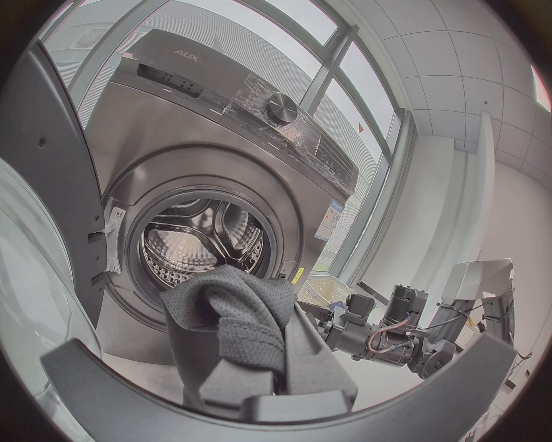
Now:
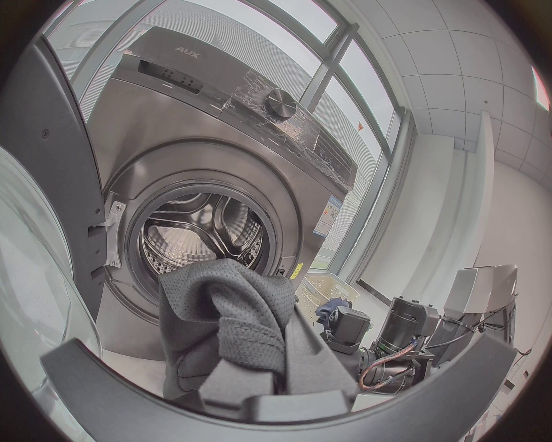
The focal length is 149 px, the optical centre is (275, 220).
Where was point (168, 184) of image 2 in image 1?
[168, 190]
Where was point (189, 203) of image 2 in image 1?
[189, 207]
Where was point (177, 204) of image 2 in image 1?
[178, 208]
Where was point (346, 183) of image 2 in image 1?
[347, 187]
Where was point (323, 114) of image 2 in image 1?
[323, 117]
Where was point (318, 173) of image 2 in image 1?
[319, 177]
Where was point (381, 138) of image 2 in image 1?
[382, 140]
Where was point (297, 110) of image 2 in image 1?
[298, 114]
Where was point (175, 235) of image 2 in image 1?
[175, 238]
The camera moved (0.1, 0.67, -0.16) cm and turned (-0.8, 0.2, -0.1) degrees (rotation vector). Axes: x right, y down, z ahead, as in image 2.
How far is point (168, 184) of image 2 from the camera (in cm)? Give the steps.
Match in image 1: (168, 190)
Lens distortion: too large to triangulate
Depth by eye ~ 20.8 cm
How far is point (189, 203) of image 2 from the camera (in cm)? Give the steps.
Match in image 1: (189, 207)
Lens distortion: too large to triangulate
Depth by eye ~ 48.0 cm
